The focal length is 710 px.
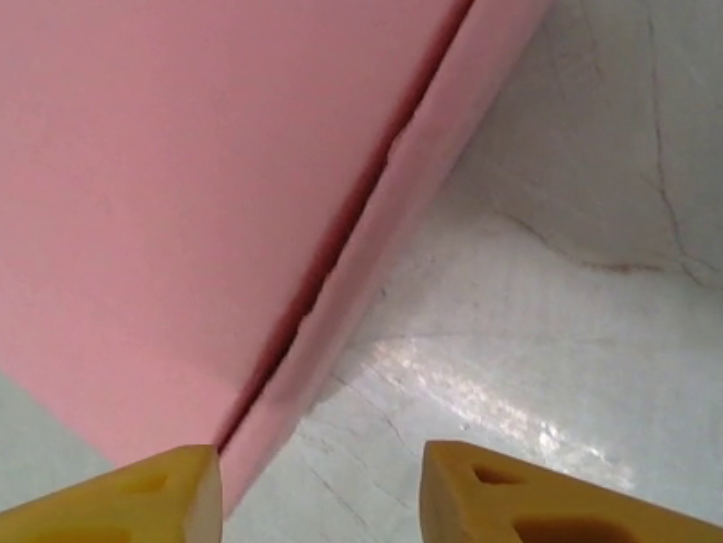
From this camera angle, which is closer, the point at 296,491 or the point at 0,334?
the point at 0,334

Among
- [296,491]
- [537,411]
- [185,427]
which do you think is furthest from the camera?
[296,491]

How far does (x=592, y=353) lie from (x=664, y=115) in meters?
0.044

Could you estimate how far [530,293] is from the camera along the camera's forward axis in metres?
0.135

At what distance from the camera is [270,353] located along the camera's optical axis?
0.111 metres

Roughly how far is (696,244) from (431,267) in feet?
0.152

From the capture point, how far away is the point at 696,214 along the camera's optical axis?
0.121 metres

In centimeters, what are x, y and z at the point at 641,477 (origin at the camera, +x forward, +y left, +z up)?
(13.8, -5.2, -3.8)

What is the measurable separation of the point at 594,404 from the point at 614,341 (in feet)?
0.043

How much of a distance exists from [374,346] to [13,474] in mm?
123

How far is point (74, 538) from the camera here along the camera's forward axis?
7.1cm

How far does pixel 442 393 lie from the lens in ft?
0.481

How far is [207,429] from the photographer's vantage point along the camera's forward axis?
11.7 cm

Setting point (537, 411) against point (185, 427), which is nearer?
point (185, 427)

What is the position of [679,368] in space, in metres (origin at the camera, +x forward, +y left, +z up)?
(0.129, -0.056, -0.017)

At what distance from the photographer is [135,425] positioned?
0.121m

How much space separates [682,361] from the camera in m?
0.129

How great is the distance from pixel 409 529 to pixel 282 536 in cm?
3.3

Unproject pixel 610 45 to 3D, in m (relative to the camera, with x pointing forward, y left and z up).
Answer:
(0.118, -0.041, 0.038)

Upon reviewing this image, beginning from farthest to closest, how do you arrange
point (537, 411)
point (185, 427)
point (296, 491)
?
point (296, 491) > point (537, 411) > point (185, 427)

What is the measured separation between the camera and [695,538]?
69 mm

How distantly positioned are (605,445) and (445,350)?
0.034 metres
